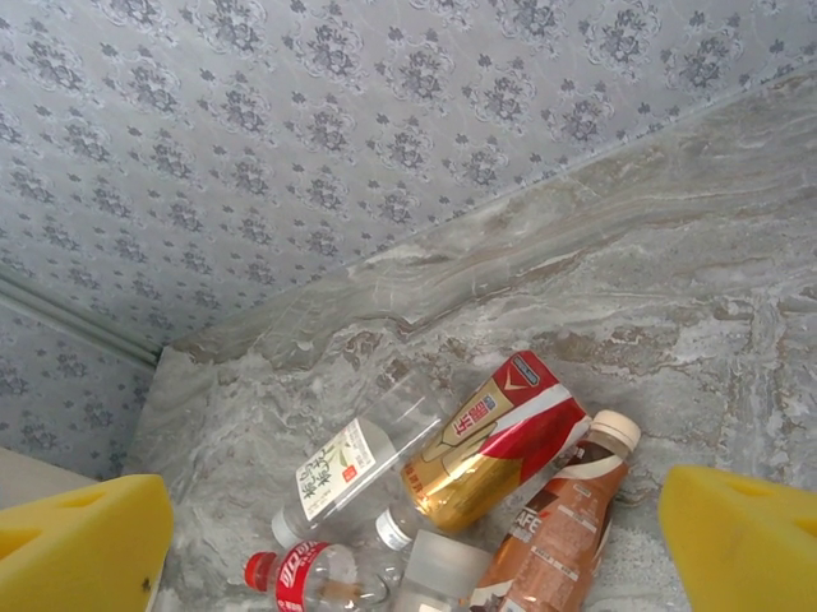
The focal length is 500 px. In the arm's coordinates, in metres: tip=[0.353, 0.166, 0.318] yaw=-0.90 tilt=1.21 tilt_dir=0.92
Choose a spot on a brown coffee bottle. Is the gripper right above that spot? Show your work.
Brown coffee bottle: pixel (561, 523)
Spot straight below the gripper: below the picture
Offset right in the picture ≈ -0.051 m
Offset up in the picture ≈ 0.060 m
Picture right, in the arm's axes = (cos(yaw), sin(yaw)) = (cos(-0.90), sin(-0.90)) = (0.622, -0.783)
Picture up, in the arm's axes = (-sin(yaw), cos(yaw)) = (0.783, 0.622)
Move = offset right * picture right + offset up * picture up = -0.051 * (0.622, -0.783) + 0.060 * (0.783, 0.622) = (0.015, 0.077) m
Target = tip + move = (0.353, 0.166) + (0.015, 0.077) = (0.368, 0.243) m
Length of the move = sqrt(0.015^2 + 0.077^2) = 0.078 m
Lined up (within 0.02 m)? 0.078 >= 0.02, so no
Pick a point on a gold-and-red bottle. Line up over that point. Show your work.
Gold-and-red bottle: pixel (492, 440)
Spot straight below the gripper: below the picture
Offset right in the picture ≈ -0.084 m
Offset up in the picture ≈ 0.118 m
Picture right, in the arm's axes = (cos(yaw), sin(yaw)) = (cos(-0.90), sin(-0.90)) = (0.622, -0.783)
Picture up, in the arm's axes = (-sin(yaw), cos(yaw)) = (0.783, 0.622)
Move = offset right * picture right + offset up * picture up = -0.084 * (0.622, -0.783) + 0.118 * (0.783, 0.622) = (0.040, 0.139) m
Target = tip + move = (0.353, 0.166) + (0.040, 0.139) = (0.393, 0.305) m
Length of the move = sqrt(0.040^2 + 0.139^2) = 0.145 m
Lined up before the move (within 0.02 m)? 0.145 >= 0.02, so no
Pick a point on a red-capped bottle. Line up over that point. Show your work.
Red-capped bottle: pixel (301, 574)
Spot straight below the gripper: below the picture
Offset right in the picture ≈ -0.255 m
Offset up in the picture ≈ 0.053 m
Picture right, in the arm's axes = (cos(yaw), sin(yaw)) = (cos(-0.90), sin(-0.90)) = (0.622, -0.783)
Picture up, in the arm's axes = (-sin(yaw), cos(yaw)) = (0.783, 0.622)
Move = offset right * picture right + offset up * picture up = -0.255 * (0.622, -0.783) + 0.053 * (0.783, 0.622) = (-0.117, 0.233) m
Target = tip + move = (0.353, 0.166) + (-0.117, 0.233) = (0.236, 0.399) m
Length of the move = sqrt((-0.117)^2 + 0.233^2) = 0.261 m
Lined up before the move (within 0.02 m)? 0.261 >= 0.02, so no
